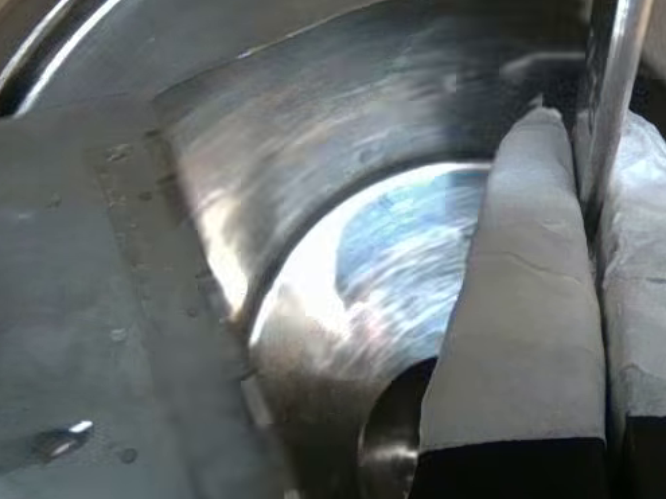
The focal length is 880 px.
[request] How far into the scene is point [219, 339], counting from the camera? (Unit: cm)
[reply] 19.9 cm
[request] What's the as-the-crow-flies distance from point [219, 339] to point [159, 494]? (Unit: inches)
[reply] 1.3 in
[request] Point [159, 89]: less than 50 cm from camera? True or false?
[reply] true
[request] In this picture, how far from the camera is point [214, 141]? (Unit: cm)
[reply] 21.6 cm
